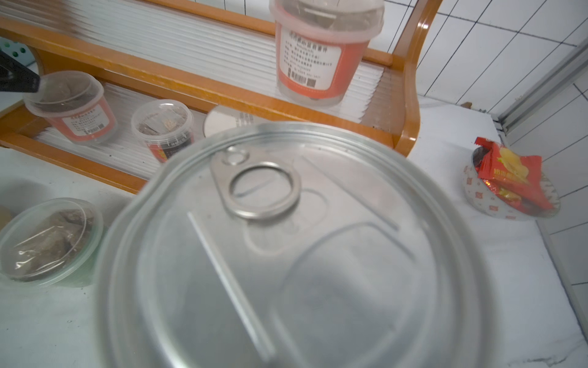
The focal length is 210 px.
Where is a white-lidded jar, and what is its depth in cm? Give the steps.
Pixel: (68, 101)
Edge pixels: (57, 129), (94, 78)
Size in pixels = √((94 - 57)² + (129 - 78)²) = 63 px
Actual size ≈ 8.1 cm
Depth = focal length · actual size / size in pixels = 210 · 8.1 / 63 = 27.0 cm
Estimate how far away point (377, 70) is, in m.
0.243
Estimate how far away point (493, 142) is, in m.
0.302
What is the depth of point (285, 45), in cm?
17.0
